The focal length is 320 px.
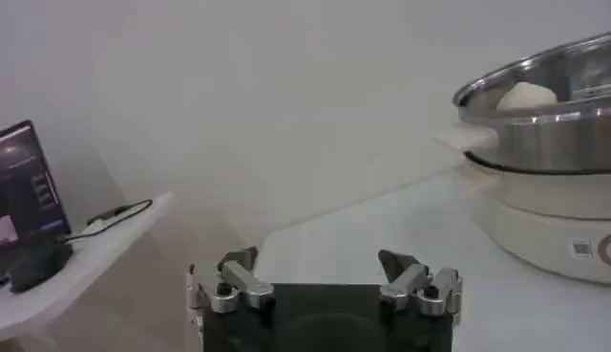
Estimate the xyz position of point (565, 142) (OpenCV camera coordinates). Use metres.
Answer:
(0.243, -0.032, 0.289)

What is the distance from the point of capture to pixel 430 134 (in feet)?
2.32

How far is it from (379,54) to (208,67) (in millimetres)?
372

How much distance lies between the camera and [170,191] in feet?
2.68

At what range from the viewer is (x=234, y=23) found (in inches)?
25.94

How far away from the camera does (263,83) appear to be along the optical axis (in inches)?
27.53

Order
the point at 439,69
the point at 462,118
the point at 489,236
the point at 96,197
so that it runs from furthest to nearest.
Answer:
the point at 96,197 > the point at 439,69 > the point at 489,236 > the point at 462,118

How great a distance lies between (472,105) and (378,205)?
0.31 meters

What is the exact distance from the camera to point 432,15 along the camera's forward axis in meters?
0.62

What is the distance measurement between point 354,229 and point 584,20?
0.60 meters

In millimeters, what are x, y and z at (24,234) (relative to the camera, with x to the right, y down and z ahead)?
(-609, 127, 682)

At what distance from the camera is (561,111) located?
11.05 inches

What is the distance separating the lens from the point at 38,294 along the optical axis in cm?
41.3

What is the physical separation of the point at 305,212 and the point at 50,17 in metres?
0.72

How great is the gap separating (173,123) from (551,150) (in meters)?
0.72

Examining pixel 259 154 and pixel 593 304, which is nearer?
pixel 593 304

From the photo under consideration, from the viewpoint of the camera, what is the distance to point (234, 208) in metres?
0.82

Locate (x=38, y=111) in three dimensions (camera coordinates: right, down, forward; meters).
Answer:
(-0.650, -0.159, 0.768)

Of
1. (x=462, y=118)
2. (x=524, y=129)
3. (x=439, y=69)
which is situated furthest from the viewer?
(x=439, y=69)

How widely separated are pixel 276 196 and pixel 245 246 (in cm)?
17.7

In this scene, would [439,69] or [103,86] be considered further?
[103,86]

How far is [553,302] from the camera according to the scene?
0.35 metres

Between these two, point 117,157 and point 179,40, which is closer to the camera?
point 179,40
